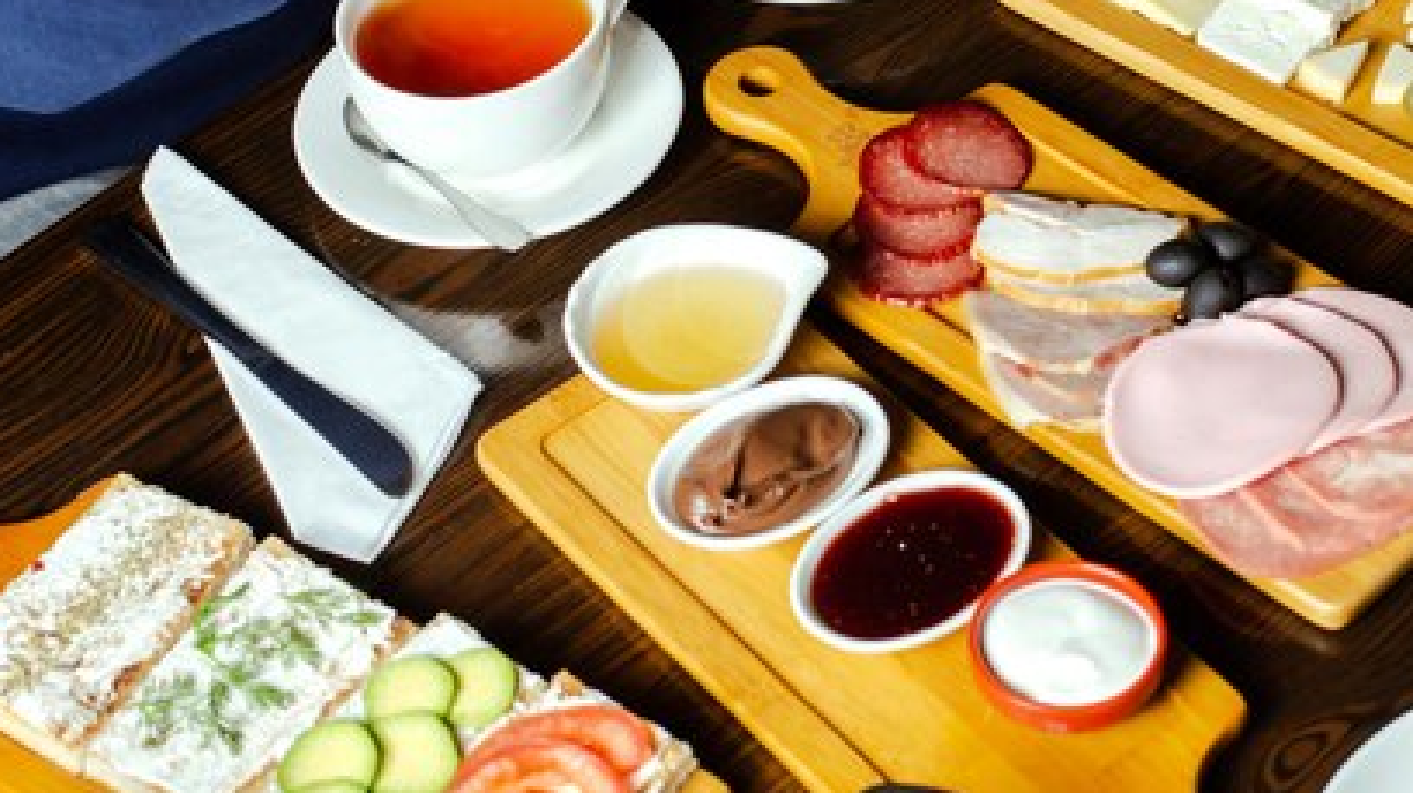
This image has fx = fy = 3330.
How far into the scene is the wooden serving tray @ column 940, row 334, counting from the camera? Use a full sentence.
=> The wooden serving tray @ column 940, row 334 sits 121.7 cm from the camera.
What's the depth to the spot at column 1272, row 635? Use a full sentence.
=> The spot at column 1272, row 635 sits 112.2 cm from the camera.
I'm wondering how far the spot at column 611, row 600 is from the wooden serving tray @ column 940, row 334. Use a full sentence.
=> Between the wooden serving tray @ column 940, row 334 and the spot at column 611, row 600, the distance is 15.8 cm.
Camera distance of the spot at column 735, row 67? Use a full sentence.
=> The spot at column 735, row 67 lies at roughly 133.0 cm from the camera.
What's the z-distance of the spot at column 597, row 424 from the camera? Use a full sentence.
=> From the lens, the spot at column 597, row 424 is about 118.4 cm away.
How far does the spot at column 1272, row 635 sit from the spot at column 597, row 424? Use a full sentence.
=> The segment joining the spot at column 597, row 424 and the spot at column 1272, row 635 has a length of 25.2 cm.
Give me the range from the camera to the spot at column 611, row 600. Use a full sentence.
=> The z-distance from the camera to the spot at column 611, row 600 is 114.3 cm.
